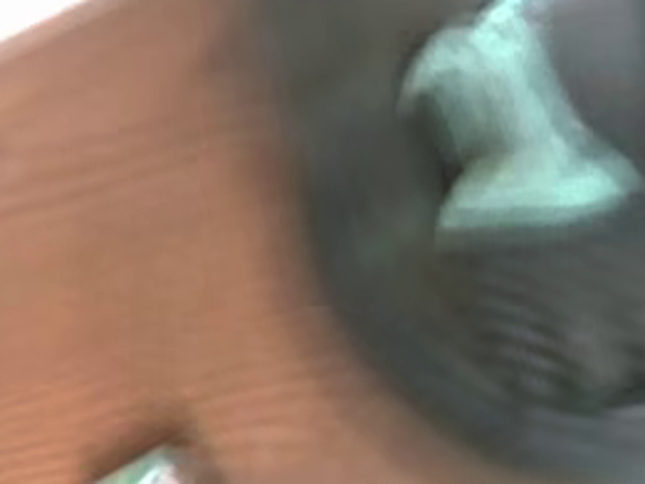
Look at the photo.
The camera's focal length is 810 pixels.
Need to know the nearer one: point (x=527, y=201) or point (x=248, y=144).
A) point (x=527, y=201)
B) point (x=248, y=144)
Answer: A)
How far off is point (x=527, y=201) from point (x=75, y=124)?
A) 60.5 cm
B) 120.2 cm
C) 238.8 cm
D) 30.5 cm
Answer: D)
what depth is point (x=260, y=216) at
A) 198.6 cm
B) 99.2 cm
C) 49.5 cm
Answer: C)
Calculate the distance from point (x=248, y=144) to point (x=423, y=139).
A) 7.4 cm
B) 11.5 cm
C) 4.8 cm
D) 3.1 cm
Answer: B)
